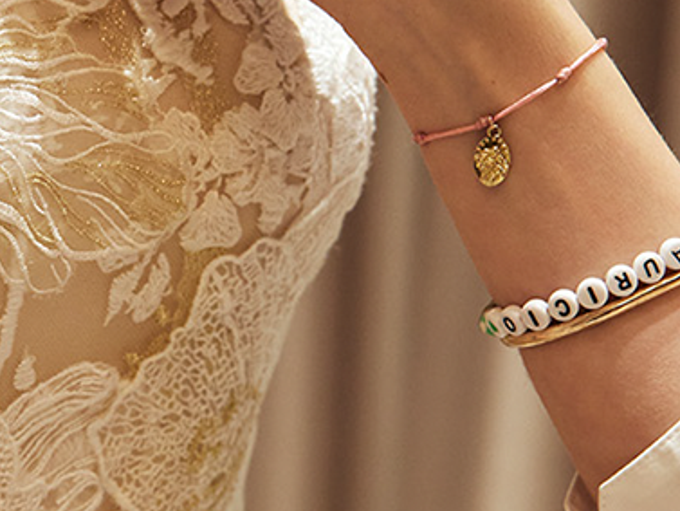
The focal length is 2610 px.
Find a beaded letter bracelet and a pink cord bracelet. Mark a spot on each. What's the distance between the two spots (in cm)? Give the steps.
Beaded letter bracelet: at (621, 284), depth ≈ 58.0 cm
Pink cord bracelet: at (487, 127), depth ≈ 58.8 cm
Difference in the image plane ≈ 4.5 cm
Depth difference = 58.8 - 58.0 = 0.8 cm
Distance = √(difference in the image plane² + depth difference²) = √(4.5² + 0.8²) = 4.6 cm
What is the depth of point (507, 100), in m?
0.59
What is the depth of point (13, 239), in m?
0.54
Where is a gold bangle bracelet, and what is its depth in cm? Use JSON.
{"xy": [628, 302], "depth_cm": 58.1}
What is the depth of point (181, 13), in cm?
58.0
